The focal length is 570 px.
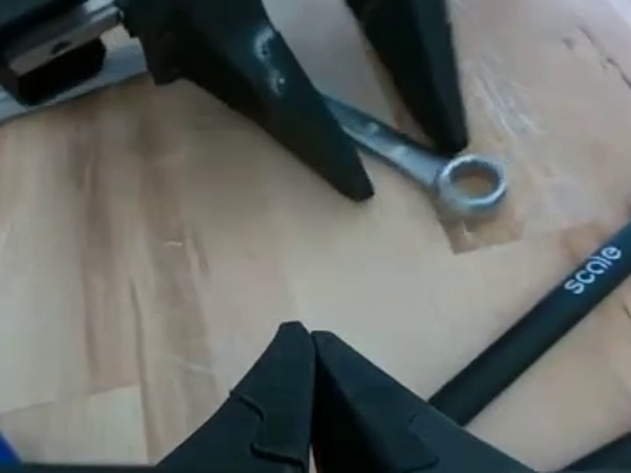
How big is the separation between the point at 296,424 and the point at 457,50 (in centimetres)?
17.4

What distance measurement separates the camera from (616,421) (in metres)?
0.141

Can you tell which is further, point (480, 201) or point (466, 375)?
point (480, 201)

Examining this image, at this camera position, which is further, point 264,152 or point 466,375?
point 264,152

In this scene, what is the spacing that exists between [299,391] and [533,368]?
0.092m

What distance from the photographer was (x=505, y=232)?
169 millimetres

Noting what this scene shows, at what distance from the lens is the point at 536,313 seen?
0.148 m

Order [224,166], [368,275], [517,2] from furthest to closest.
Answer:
[517,2], [224,166], [368,275]

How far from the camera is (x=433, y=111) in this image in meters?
0.177

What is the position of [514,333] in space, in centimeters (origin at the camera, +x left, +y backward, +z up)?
(-4.9, -14.7, -2.4)

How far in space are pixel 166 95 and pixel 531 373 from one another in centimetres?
14.7

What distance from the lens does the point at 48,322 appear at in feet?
0.509

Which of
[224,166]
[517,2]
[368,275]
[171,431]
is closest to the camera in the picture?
[171,431]

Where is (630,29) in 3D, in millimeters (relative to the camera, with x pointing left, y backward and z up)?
(-108, -211, 72)

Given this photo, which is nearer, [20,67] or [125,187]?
[20,67]

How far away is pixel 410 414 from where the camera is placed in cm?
7.1

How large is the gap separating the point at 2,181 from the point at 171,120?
0.061 meters

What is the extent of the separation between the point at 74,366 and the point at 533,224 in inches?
5.33

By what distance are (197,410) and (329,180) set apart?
78mm

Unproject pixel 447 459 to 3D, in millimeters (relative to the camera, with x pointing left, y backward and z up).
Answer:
(-14, -61, -24)

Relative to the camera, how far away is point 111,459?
0.135 m

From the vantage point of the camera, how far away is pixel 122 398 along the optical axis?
0.471 ft

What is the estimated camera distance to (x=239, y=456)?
59 mm
